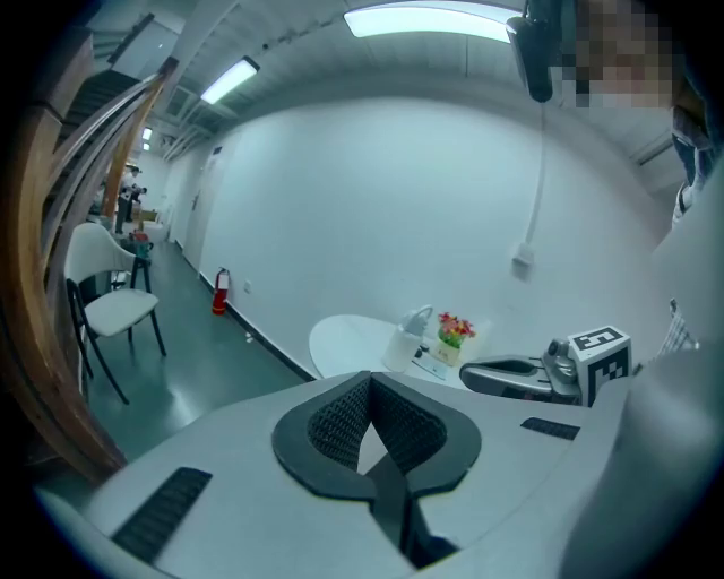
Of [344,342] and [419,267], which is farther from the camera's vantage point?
[419,267]

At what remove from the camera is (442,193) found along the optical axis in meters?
0.777

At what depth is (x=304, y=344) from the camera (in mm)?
1135

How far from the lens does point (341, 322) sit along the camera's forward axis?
0.654m

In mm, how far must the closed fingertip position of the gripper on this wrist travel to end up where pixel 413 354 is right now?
398

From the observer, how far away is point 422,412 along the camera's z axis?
6.3cm

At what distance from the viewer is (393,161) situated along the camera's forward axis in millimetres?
852

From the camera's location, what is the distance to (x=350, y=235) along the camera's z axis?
0.971 metres

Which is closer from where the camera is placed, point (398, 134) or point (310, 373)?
point (398, 134)

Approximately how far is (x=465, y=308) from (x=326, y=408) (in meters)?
0.868

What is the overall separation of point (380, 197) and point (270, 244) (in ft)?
2.971

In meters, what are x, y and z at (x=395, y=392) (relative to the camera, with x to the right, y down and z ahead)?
(0.015, 0.055, 0.082)

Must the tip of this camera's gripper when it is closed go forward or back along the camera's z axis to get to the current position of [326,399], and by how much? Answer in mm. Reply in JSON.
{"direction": "back", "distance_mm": 37}

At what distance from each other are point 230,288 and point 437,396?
200.5 cm

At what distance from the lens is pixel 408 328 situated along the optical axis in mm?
448

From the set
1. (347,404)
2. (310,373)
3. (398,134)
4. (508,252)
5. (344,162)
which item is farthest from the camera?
(310,373)

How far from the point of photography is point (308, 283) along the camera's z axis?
1.093 metres

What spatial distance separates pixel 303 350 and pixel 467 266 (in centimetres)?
115.3

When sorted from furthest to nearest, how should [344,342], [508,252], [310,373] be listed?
[310,373], [508,252], [344,342]

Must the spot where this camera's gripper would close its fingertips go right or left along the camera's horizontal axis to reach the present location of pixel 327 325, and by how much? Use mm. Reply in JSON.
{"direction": "left", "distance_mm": 150}

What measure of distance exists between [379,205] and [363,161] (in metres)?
0.337

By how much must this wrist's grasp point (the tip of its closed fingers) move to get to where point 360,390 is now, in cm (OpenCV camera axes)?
(-1.2, 0.7, -1.7)

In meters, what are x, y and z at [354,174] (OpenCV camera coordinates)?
(-0.079, -0.713, 0.940)

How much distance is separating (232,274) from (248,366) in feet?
3.113

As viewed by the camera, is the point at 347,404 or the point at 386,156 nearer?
the point at 347,404

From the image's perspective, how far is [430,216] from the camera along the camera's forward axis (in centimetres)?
80.9

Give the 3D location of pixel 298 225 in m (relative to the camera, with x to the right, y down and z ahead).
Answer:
(-0.484, -0.450, 1.107)
